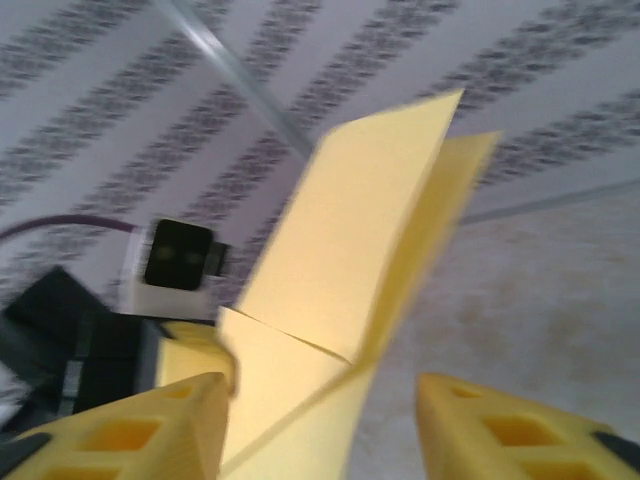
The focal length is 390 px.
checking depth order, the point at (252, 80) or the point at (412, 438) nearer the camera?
The point at (412, 438).
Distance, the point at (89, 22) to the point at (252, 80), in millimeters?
320 mm.
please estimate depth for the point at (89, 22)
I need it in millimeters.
740 mm.
